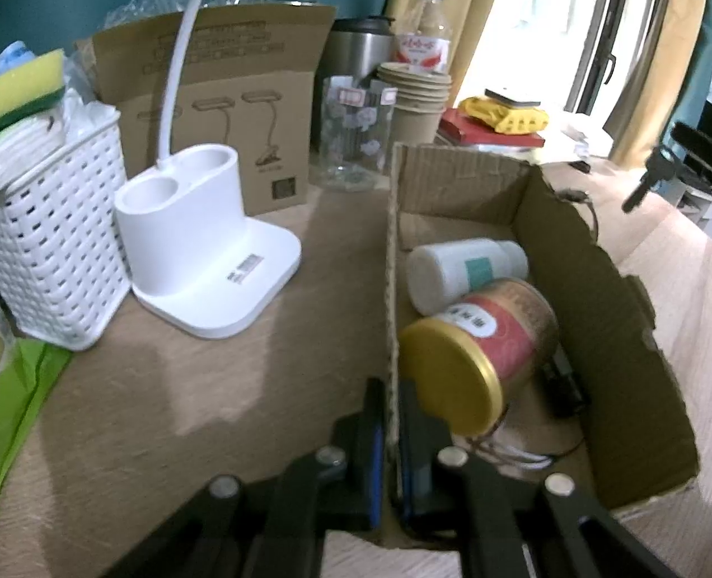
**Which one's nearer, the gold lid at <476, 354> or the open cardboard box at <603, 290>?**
the gold lid

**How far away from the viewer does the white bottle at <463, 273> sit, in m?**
0.177 m

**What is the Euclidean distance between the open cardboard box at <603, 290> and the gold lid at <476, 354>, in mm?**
103 mm

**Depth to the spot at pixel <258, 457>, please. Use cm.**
13.8 cm

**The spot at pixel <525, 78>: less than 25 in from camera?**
no

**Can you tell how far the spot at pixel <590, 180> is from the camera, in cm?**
43.9 cm

